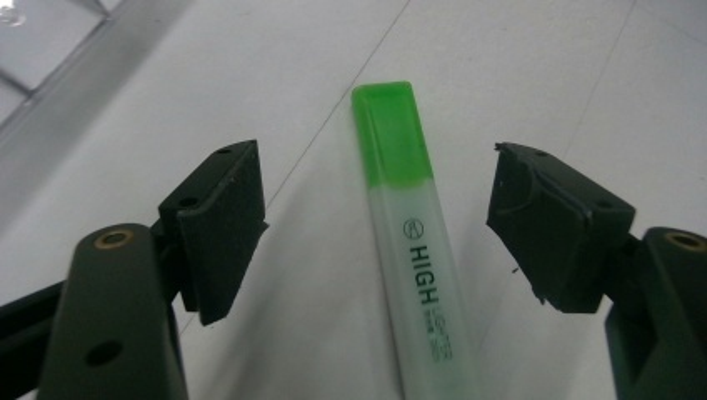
(1) Which would the camera see as farther away: the point at (x=571, y=155) or the point at (x=35, y=345)?
Solution: The point at (x=571, y=155) is further.
(2) What distance separates the point at (x=424, y=319) from the camera in inches?
Solution: It's about 4.6 inches away.
(3) So how far away from us is the point at (x=175, y=210) in this picture in inches?
Solution: Around 2.9 inches.
(4) Please report the distance between the lens and the point at (x=109, y=52). (Unit: inches)
Solution: 5.5 inches from the camera.
(5) The point at (x=197, y=122): more than 3 inches from the lens or not? Reply YES or NO.
Solution: YES
(6) Estimate depth: the point at (x=117, y=137). (Unit: inches)
Solution: Maybe 5.3 inches.
(7) Length of the straight line joining the point at (x=424, y=319) and the point at (x=35, y=345) in inches?
Solution: Approximately 3.8 inches.
(8) How far is it from the point at (x=197, y=122) over to the point at (x=571, y=155) in inches?
Solution: I get 6.0 inches.
